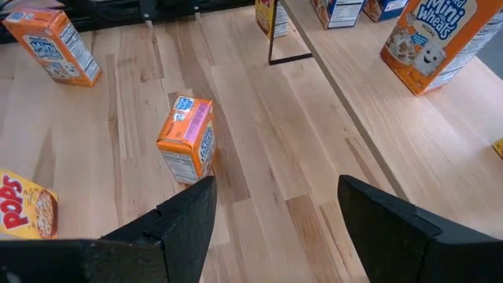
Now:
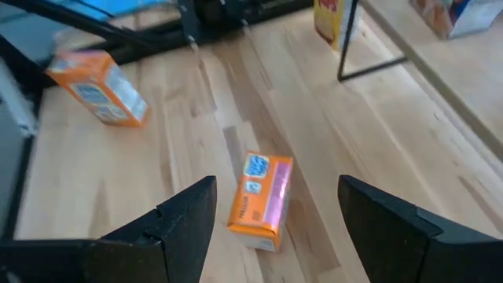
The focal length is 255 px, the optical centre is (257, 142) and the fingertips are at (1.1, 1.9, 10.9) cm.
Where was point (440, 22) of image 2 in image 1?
[323, 17]
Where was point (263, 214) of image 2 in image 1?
[184, 134]
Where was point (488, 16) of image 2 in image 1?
[351, 15]
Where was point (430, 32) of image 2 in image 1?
[320, 24]
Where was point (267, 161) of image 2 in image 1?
[192, 101]
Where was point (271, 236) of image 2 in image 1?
[188, 149]
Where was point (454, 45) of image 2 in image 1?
[333, 35]
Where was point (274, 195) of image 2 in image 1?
[194, 123]
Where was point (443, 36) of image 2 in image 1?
[325, 26]
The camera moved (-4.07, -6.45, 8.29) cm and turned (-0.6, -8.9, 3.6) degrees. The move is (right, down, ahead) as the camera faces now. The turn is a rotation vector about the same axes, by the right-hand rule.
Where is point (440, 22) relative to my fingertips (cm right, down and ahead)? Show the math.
Match in image 1: (323, 17)
Lens distortion: small
With the camera's turn undone = (323, 17) rotated by (0.6, 8.9, -3.6) degrees = (359, 2)
Disparity in x = 359 - 440 = -81 px
Pixels from centre = 359 - 257 = 102 px
Depth = (focal length × move right - pixels from centre × move ahead) / disparity = (255 × (-4.07) - 102 × 8.29) / (-81) = (-1037.85 - 845.58) / (-81) = -1883.43 / (-81) = 23.3 cm
Right of the camera ≈ 17.0 cm
Down from the camera ≈ -11.1 cm
From the fingertips = (right, down, depth) - fingertips = (17.0, -11.1, 23.3) - (1.1, 1.9, 10.9) = (15.9, -13.0, 12.4) cm
Between the fingers? no
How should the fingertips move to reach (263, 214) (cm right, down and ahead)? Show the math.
Match in image 1: (184, 134)
Lens distortion: small
With the camera's turn undone = (184, 134) rotated by (0.6, 8.9, -3.6) degrees = (225, 135)
Disparity in y = 135 - 214 = -79 px
Pixels from centre = 135 - 142 = -7 px
Depth = (focal length × move down - pixels from centre × move ahead) / disparity = (255 × (-6.45) - (-7) × 8.29) / (-79) = (-1644.75 - (-58.03)) / (-79) = -1586.72 / (-79) = 20.1 cm
Right of the camera = (x - centre x) × depth / focal length = (263 - 257) × 20.1 / 255 = 0.5 cm
Down from the camera = (y - centre y) × depth / focal length = (214 - 142) × 20.1 / 255 = 5.7 cm
From the fingertips = (right, down, depth) - fingertips = (0.5, 5.7, 20.1) - (1.1, 1.9, 10.9) = (-0.6, 3.8, 9.2) cm
Between the fingers? no
